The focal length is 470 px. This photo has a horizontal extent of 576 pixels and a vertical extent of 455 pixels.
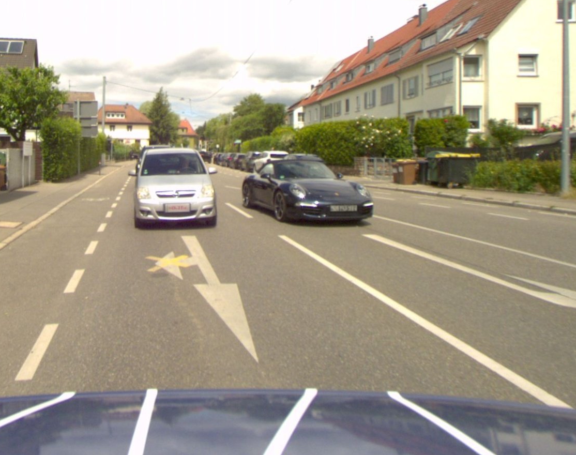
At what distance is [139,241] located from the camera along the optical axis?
8.36 metres

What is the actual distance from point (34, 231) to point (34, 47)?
3120 centimetres

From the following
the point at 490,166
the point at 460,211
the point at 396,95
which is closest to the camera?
the point at 460,211

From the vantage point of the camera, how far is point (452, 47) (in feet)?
97.7

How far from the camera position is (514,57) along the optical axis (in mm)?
29748

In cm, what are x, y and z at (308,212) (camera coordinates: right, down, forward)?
(28, -33, 1000)

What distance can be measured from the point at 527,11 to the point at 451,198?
58.0ft

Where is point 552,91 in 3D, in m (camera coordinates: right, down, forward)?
(13.92, -7.87, 30.53)

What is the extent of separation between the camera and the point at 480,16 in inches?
1282

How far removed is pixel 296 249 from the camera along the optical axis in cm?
815

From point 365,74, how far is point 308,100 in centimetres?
1663

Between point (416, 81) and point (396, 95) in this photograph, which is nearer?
point (416, 81)

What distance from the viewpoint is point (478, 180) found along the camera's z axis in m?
19.8

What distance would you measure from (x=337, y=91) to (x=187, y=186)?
45.1 metres

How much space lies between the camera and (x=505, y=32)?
1157 inches

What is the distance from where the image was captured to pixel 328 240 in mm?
9047

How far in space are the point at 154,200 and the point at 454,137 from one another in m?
23.5

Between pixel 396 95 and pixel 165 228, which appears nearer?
pixel 165 228

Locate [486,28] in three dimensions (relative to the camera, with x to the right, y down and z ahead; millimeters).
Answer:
(10889, -11679, 30091)

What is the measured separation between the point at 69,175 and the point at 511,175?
19.0 meters

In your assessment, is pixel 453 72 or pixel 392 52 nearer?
pixel 453 72

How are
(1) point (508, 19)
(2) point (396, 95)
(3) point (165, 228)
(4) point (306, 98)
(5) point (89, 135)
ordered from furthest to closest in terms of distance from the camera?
(4) point (306, 98)
(2) point (396, 95)
(1) point (508, 19)
(5) point (89, 135)
(3) point (165, 228)

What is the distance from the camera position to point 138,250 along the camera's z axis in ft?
25.1
